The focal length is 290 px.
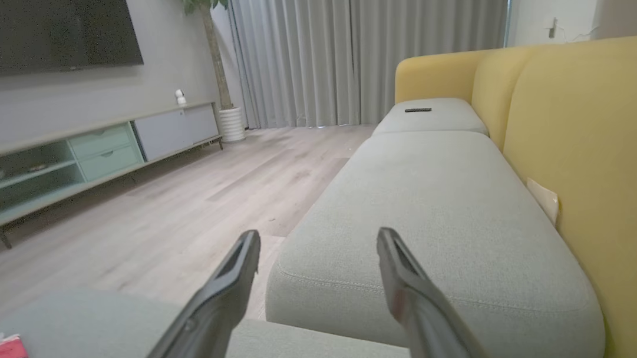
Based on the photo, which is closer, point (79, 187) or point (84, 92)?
point (79, 187)

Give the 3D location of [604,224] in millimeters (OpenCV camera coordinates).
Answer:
(483, 75, 473)

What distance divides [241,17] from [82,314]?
3.990m

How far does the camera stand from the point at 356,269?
1.644 ft

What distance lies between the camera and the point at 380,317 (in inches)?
18.03

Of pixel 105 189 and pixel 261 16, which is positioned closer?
pixel 105 189

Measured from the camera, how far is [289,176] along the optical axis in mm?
2100

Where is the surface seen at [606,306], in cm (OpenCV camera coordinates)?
(45.2, 19.8, 42.1)

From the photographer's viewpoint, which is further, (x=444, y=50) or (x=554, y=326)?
(x=444, y=50)

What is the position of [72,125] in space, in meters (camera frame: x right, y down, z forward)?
(-1.791, -0.392, 2.107)

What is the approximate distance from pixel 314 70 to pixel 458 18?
158.2cm

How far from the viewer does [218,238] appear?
1.353 m

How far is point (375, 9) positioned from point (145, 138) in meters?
2.603

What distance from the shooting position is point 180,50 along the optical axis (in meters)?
3.080

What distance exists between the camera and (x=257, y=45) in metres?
3.783

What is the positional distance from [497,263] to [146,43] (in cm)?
319.2

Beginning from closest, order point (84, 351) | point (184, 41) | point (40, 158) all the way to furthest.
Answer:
point (84, 351) → point (40, 158) → point (184, 41)

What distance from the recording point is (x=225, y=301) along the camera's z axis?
7.7cm

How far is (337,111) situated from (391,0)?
1242 mm

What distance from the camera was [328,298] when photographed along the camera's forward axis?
0.490 metres

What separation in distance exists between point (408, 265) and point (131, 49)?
3059 mm

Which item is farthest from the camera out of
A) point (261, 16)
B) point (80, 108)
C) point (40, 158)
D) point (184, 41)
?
point (261, 16)

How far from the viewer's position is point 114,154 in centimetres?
203.9
